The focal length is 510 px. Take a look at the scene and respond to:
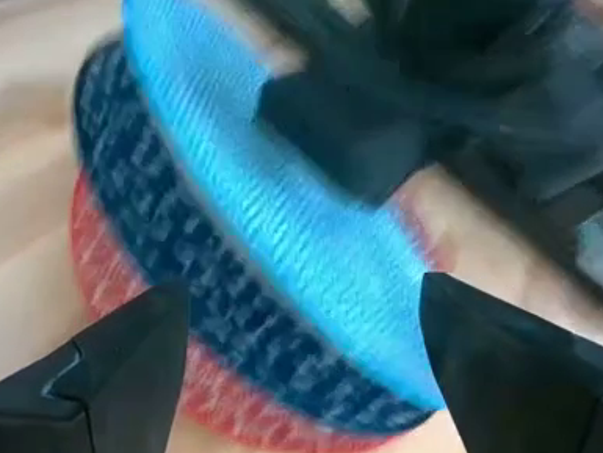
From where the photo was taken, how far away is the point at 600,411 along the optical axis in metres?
0.06

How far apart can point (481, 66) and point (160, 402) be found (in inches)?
7.28

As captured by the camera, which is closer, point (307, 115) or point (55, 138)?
point (307, 115)

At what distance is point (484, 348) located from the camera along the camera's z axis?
82 mm

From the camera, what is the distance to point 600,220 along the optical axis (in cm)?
38.8

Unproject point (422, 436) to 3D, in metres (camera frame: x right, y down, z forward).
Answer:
(0.060, 0.105, 0.260)

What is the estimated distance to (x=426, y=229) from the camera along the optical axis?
35.8 centimetres

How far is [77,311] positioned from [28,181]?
0.226 feet

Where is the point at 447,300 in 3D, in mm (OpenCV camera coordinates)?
(26, 13, 95)

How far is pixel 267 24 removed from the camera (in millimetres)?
403

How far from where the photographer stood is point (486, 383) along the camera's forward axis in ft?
0.27

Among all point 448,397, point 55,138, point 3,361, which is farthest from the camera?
point 55,138

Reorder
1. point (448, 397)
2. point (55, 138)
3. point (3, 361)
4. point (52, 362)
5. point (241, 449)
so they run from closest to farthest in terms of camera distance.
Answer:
point (52, 362) → point (448, 397) → point (3, 361) → point (241, 449) → point (55, 138)

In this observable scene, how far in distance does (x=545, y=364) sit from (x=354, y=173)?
0.12 metres

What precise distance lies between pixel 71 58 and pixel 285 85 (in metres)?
0.16

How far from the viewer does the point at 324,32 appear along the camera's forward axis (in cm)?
40.2

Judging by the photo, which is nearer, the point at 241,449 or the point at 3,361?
the point at 3,361

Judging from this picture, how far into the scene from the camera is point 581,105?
0.20 m

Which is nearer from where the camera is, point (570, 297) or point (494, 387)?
point (494, 387)

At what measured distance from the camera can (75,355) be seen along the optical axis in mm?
69

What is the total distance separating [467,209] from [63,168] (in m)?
0.29

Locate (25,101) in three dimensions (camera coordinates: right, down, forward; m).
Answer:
(-0.143, -0.065, 0.253)

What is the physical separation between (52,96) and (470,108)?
210mm
